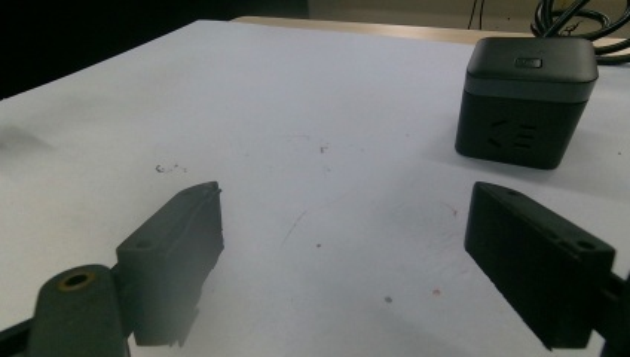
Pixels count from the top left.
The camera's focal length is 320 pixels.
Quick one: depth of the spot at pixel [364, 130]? 25.0 centimeters
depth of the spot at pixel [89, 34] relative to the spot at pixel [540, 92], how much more 55.2 centimeters
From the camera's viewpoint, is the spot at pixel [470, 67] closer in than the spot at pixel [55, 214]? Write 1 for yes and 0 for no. 1
